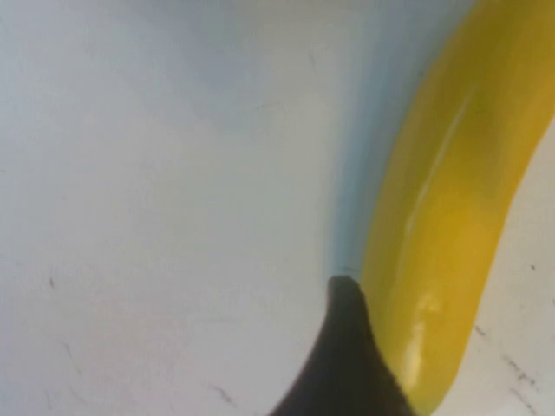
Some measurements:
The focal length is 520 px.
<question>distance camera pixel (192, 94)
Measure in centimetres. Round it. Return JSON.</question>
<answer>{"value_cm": 19}</answer>
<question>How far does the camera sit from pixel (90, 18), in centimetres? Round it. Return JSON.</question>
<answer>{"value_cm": 19}</answer>
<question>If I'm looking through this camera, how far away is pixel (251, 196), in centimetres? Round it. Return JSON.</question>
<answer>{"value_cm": 19}</answer>
